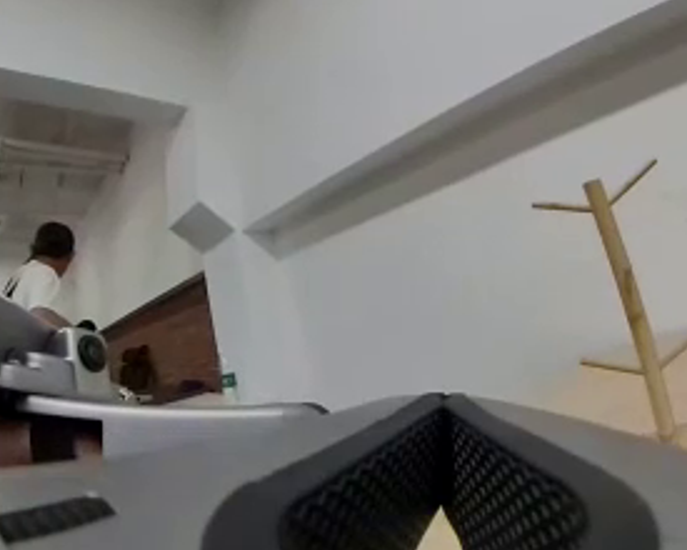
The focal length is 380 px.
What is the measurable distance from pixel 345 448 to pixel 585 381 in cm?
80.5

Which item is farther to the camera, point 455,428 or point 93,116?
point 93,116

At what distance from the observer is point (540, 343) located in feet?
3.188

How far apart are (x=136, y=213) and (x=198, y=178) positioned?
1.855 meters

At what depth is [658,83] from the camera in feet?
2.096

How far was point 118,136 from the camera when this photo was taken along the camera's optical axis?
11.210 ft

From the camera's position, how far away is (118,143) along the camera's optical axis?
345.2 centimetres

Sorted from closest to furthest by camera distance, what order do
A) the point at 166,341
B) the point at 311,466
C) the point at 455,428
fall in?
the point at 311,466 < the point at 455,428 < the point at 166,341

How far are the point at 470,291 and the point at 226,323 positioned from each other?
3.857 feet

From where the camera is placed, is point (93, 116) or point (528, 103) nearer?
point (528, 103)

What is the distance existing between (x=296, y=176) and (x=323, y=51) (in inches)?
19.39

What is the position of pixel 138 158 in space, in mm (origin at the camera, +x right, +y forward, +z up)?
(-1814, 3134, 925)

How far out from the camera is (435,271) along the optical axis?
1.198m

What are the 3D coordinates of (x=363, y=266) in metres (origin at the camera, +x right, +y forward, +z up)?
(0.072, 1.423, 0.031)

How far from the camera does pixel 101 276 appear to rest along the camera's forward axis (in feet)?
13.674

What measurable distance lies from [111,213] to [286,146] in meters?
3.174

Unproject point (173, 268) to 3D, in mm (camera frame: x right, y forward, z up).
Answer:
(-1138, 2563, 17)

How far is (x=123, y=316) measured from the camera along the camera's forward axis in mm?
3535

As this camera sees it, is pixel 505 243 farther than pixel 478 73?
Yes

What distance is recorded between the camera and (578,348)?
0.896 m

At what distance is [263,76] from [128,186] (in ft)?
7.754

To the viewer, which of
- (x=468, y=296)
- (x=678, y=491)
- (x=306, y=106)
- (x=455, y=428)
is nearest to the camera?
(x=678, y=491)

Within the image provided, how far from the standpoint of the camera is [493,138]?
99.8cm
